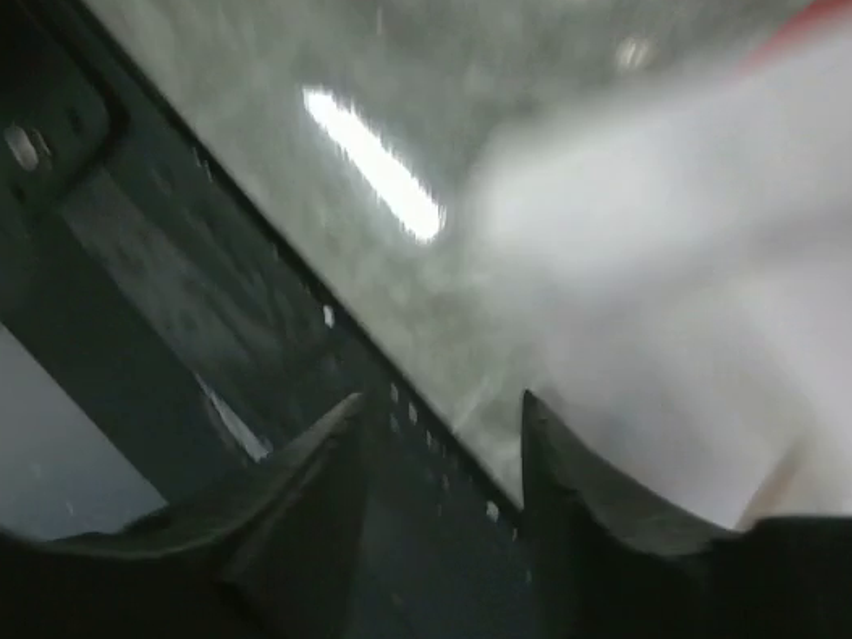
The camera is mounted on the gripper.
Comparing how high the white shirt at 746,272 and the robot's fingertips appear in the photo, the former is higher.
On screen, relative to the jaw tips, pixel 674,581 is lower.
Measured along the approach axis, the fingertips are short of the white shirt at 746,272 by 0.082 metres.
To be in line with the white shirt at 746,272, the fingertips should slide 0.105 metres right.
